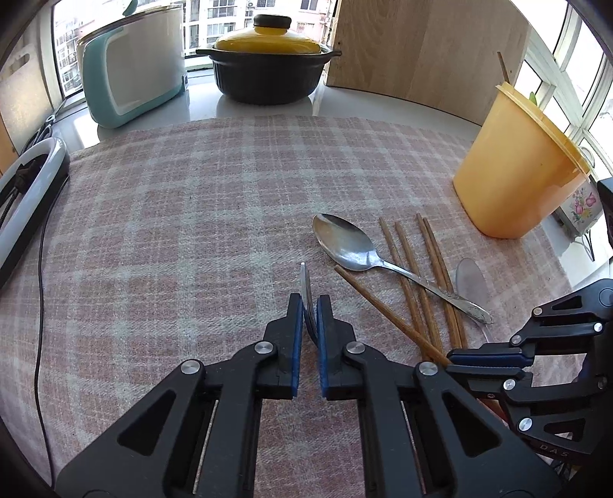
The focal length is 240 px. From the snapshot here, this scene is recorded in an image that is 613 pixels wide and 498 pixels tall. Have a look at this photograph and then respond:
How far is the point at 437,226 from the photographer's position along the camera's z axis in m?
0.192

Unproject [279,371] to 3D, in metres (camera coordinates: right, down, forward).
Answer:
(-0.009, 0.043, 0.070)

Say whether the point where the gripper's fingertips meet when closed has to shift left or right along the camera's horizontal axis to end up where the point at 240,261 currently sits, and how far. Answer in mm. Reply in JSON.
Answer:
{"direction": "left", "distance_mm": 42}

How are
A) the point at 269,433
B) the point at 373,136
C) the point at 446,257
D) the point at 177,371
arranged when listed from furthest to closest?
the point at 373,136
the point at 446,257
the point at 269,433
the point at 177,371

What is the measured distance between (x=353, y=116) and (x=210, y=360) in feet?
1.036

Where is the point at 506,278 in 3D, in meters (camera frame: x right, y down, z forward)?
(0.203, 0.038, 0.175)

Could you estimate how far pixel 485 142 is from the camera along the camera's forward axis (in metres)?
0.170

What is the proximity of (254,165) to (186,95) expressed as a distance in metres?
0.216

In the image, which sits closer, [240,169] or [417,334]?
[417,334]

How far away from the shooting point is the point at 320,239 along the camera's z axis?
0.511ft

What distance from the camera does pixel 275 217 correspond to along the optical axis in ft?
0.548

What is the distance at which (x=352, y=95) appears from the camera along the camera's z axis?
33.8 centimetres

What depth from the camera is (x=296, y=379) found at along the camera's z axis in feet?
0.223

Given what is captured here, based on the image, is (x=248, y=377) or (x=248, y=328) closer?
(x=248, y=377)

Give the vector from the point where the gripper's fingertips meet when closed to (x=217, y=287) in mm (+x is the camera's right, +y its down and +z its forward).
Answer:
(-54, -7, 2)

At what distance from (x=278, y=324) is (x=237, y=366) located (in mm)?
30

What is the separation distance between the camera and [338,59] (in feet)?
1.008

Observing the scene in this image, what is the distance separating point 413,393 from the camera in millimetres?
61

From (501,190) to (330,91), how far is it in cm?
29.6

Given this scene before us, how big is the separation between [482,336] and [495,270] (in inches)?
3.04

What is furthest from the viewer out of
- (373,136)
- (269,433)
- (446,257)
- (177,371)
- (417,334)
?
(373,136)

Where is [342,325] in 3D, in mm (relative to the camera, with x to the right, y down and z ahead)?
(15, 35, 94)

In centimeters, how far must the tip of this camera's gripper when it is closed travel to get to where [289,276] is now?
2.3

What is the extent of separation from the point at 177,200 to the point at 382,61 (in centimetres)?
40.5

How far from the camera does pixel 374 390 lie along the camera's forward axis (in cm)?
5.7

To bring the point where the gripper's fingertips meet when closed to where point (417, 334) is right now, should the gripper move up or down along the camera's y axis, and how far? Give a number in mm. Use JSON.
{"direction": "down", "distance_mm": 25}

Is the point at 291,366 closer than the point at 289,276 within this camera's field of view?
Yes
